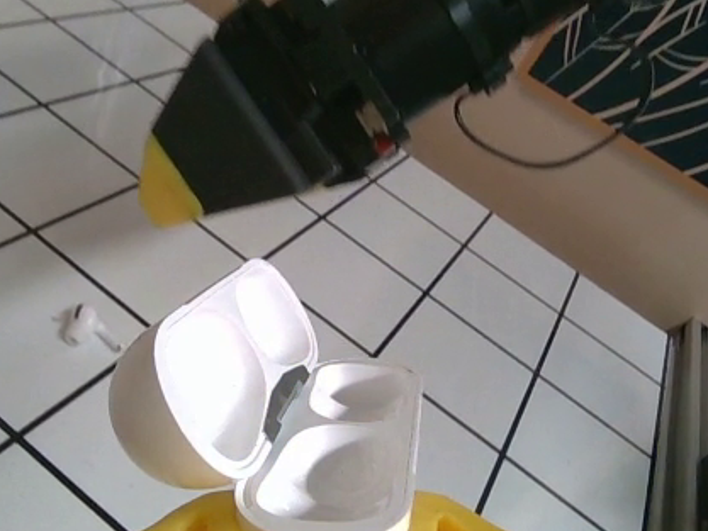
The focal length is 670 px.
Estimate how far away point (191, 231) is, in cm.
45.3
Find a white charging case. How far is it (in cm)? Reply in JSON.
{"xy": [223, 397], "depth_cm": 8.9}
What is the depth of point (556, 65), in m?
0.64
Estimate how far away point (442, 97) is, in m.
0.25
